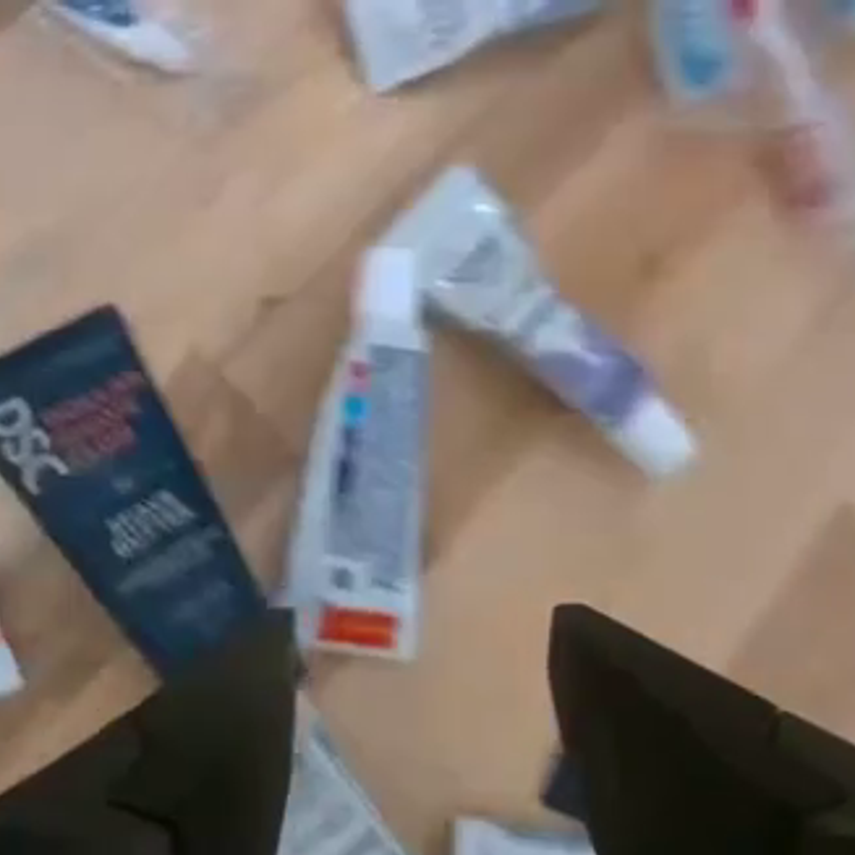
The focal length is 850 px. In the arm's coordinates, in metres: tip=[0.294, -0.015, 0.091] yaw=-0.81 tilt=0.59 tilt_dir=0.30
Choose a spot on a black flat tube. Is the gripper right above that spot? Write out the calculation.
Black flat tube: pixel (113, 490)
Where the gripper would land: (275, 626)
Gap right in the picture ≈ -0.041 m
Gap up in the picture ≈ 0.031 m
Picture right, in the arm's axes = (cos(yaw), sin(yaw)) = (cos(-0.81), sin(-0.81)) = (0.689, -0.724)
Picture up, in the arm's axes = (-sin(yaw), cos(yaw)) = (0.724, 0.689)
Move = gap right * picture right + gap up * picture up = -0.041 * (0.689, -0.724) + 0.031 * (0.724, 0.689) = (-0.006, 0.051) m
Goal = tip + move = (0.294, -0.015) + (-0.006, 0.051) = (0.288, 0.036) m
Distance to move = sqrt((-0.006)^2 + 0.051^2) = 0.051 m
Lined up (within 0.02 m)? 0.051 >= 0.02, so no
